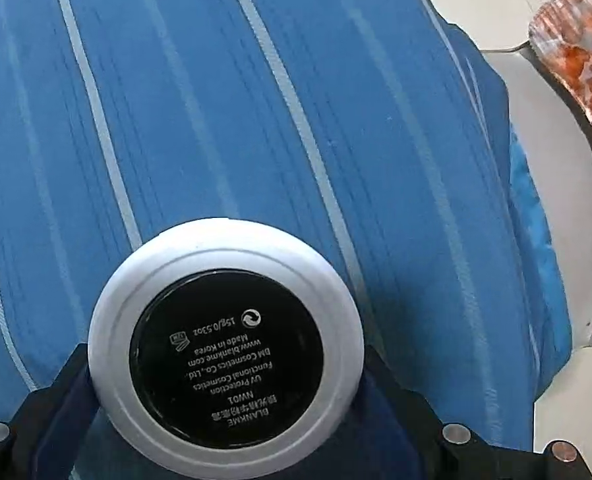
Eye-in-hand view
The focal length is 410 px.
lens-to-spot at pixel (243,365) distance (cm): 9.6
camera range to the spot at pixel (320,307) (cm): 9.8
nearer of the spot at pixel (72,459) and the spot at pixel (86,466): spot at pixel (72,459)
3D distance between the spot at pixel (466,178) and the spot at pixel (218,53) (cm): 9.5
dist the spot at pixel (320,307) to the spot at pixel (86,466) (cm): 12.3
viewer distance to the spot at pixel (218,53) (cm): 13.1
